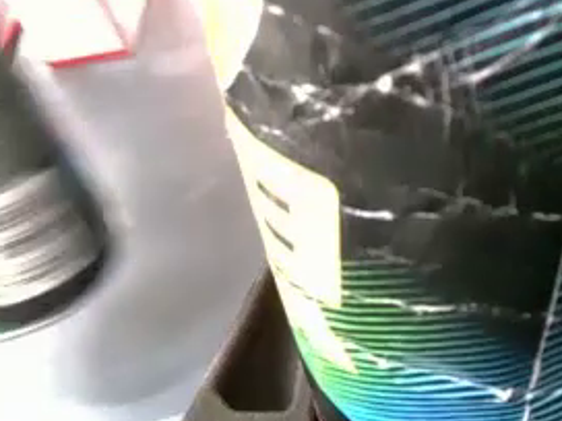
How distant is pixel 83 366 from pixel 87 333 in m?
0.016

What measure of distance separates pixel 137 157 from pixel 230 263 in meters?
0.097

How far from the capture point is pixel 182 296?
0.290m

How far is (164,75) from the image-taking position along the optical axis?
1.346 ft

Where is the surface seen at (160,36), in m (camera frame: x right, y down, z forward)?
(-0.067, -0.100, 0.409)

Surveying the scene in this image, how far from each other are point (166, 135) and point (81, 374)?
5.70 inches

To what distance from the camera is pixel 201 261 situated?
30.1 centimetres

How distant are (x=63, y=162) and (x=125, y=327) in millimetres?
103

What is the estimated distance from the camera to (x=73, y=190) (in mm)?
205

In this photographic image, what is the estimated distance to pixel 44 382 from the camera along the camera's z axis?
273 mm

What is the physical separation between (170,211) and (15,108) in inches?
5.64

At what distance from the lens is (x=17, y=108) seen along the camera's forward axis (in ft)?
0.622

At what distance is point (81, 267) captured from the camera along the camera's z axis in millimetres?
208

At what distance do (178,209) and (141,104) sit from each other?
0.320ft

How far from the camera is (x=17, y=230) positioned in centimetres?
19.3

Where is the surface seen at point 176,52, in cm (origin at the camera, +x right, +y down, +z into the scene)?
(-5.7, -9.0, 40.3)

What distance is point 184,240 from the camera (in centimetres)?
31.3

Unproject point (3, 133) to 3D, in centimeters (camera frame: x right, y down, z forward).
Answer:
(-6.9, -1.9, 18.6)
